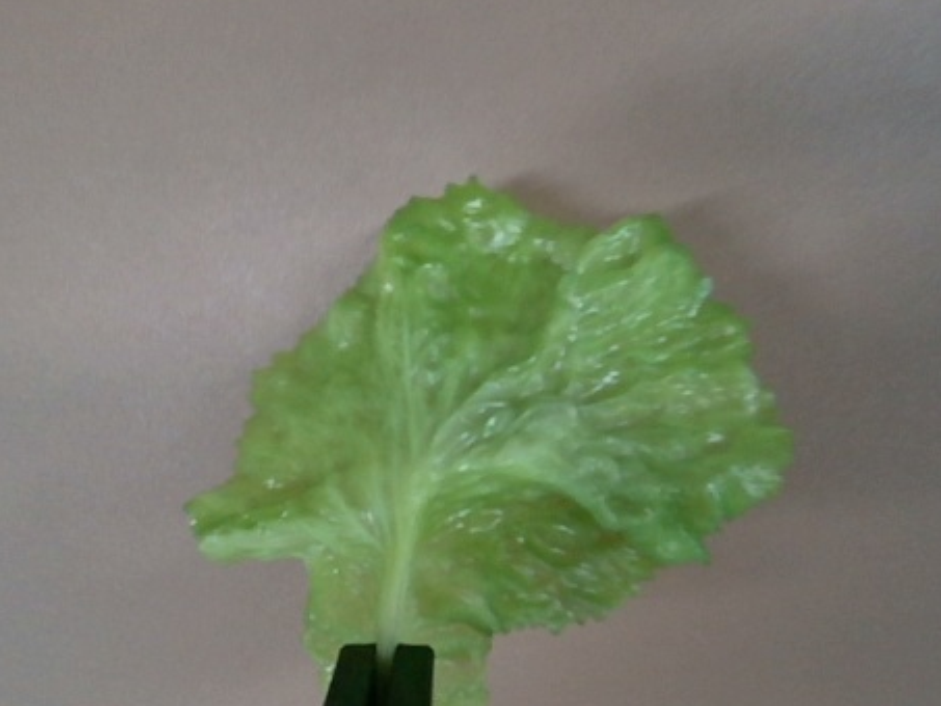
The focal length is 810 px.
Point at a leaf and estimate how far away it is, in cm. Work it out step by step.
Pixel: (491, 441)
Opposite edges: (305, 630), (684, 252)
Size in the image = √((684 − 305)² + (630 − 252)²) = 535 px
Actual size ≈ 12.2 cm
Depth = focal length × actual size / size in the image = 810 × 12.2 / 535 = 18.5 cm
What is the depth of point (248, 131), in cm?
24.1
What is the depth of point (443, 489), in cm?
16.8
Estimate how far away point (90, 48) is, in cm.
24.2
